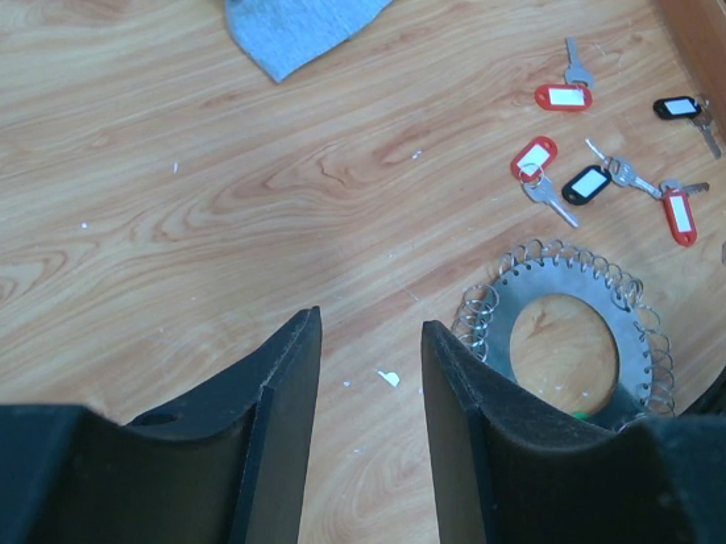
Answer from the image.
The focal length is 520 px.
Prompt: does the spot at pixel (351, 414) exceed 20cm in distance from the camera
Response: Yes

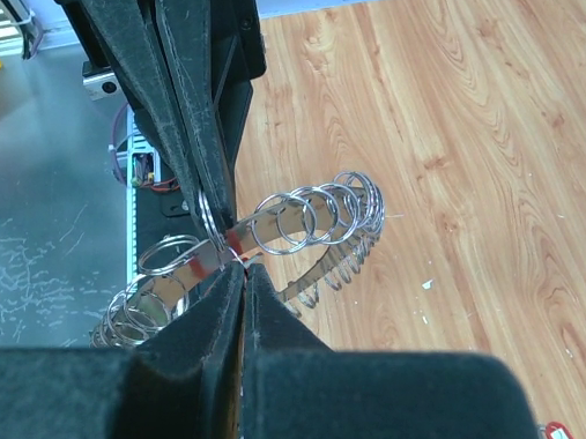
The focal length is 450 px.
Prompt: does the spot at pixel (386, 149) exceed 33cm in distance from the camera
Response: Yes

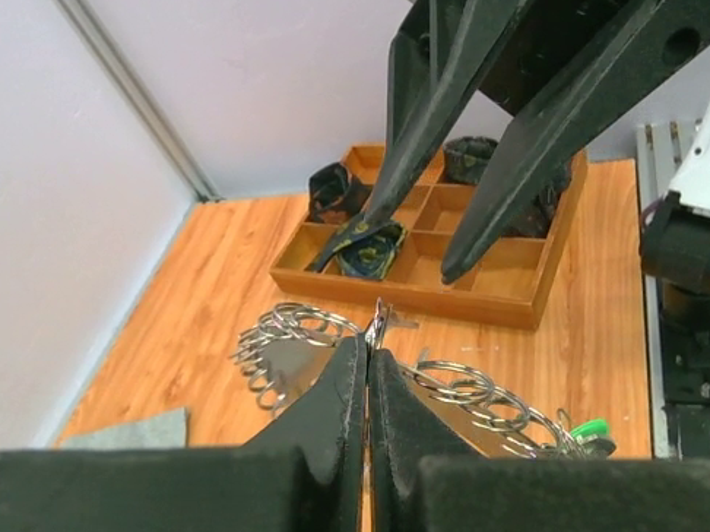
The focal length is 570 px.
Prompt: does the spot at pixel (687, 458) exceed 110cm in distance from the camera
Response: No

